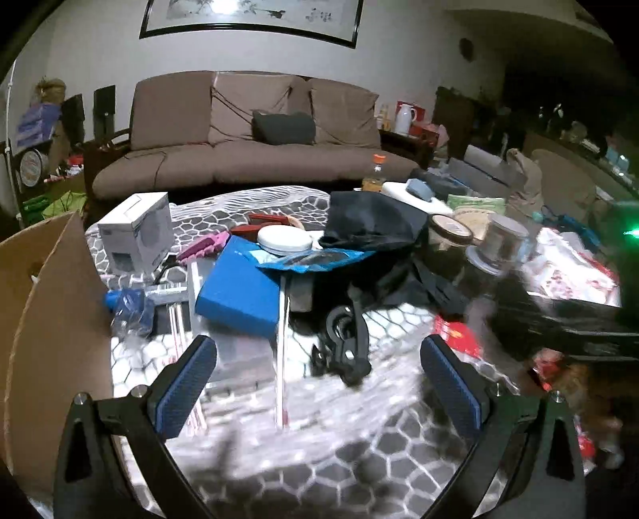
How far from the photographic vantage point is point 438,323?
33.0 centimetres

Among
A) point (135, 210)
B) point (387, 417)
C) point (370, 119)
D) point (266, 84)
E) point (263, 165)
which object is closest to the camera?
point (387, 417)

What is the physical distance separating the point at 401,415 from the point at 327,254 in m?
0.196

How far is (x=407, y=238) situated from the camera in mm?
303

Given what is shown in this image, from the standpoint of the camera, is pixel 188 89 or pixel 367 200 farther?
pixel 188 89

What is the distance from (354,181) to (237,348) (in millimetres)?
1222

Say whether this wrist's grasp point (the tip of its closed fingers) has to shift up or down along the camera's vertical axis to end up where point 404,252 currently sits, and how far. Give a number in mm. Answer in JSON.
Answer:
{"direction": "up", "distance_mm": 54}

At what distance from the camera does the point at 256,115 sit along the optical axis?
1177 millimetres

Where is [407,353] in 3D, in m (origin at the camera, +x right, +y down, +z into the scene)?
(0.113, 0.109, 0.288)

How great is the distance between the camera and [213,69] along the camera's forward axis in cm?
118.0

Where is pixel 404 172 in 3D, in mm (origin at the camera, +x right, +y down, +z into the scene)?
(529, -585, 1376)

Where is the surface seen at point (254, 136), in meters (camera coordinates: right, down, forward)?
(-0.377, -0.771, 1.268)

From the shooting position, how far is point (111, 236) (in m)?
0.266

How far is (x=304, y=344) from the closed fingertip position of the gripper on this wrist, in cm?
16.4

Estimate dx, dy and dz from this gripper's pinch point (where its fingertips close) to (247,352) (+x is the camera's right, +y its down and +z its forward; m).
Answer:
(-0.064, 0.042, 0.079)

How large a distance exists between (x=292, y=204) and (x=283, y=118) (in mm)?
1008

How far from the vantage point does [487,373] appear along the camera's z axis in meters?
0.262

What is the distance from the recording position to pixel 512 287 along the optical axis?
0.142m

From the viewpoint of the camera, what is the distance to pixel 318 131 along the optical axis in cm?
146.4

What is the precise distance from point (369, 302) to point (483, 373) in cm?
19.9

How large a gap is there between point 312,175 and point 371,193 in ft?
2.793

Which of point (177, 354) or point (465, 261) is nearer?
point (177, 354)

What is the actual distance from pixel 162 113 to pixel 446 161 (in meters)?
2.458

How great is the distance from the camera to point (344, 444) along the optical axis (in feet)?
0.622

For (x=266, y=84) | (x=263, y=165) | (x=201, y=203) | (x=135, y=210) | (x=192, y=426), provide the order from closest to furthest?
(x=192, y=426) → (x=135, y=210) → (x=201, y=203) → (x=263, y=165) → (x=266, y=84)

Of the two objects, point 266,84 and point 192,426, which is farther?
point 266,84

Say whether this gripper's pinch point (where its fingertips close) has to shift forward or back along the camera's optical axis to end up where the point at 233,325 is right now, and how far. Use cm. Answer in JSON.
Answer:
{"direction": "forward", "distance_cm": 7.9}
